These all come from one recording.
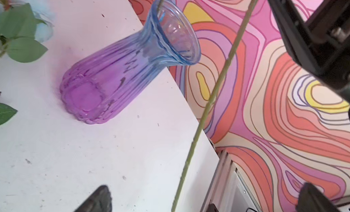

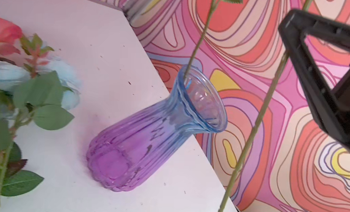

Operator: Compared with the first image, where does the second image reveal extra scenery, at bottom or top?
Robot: top
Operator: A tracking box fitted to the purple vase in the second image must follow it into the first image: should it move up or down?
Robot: up
